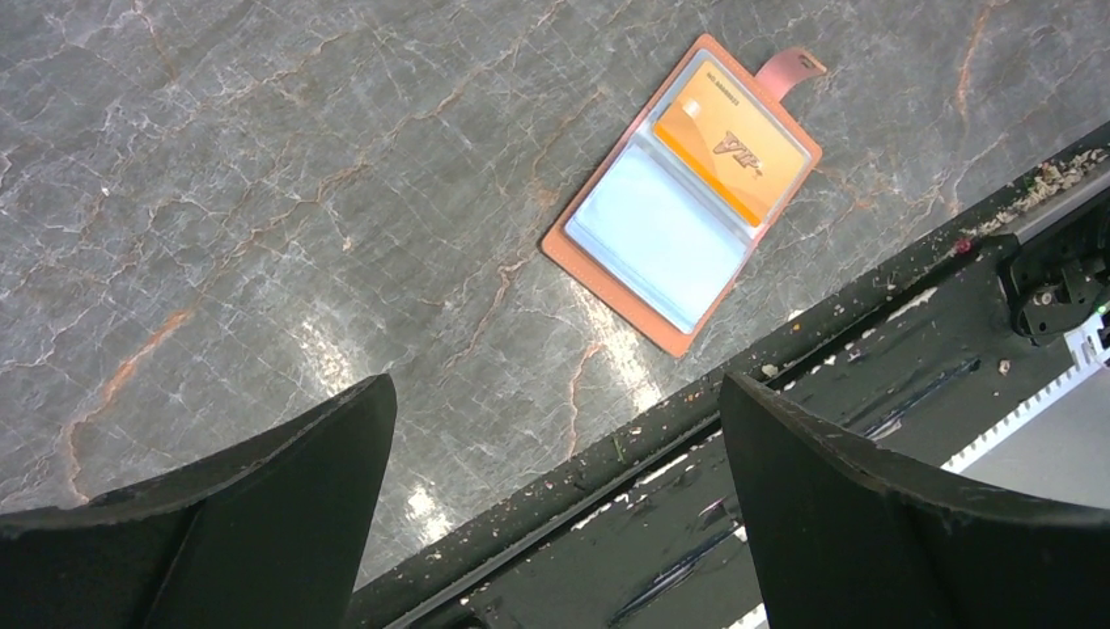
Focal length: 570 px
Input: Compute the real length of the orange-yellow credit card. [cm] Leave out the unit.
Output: 8.7
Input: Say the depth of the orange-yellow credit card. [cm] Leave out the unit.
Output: 32.2
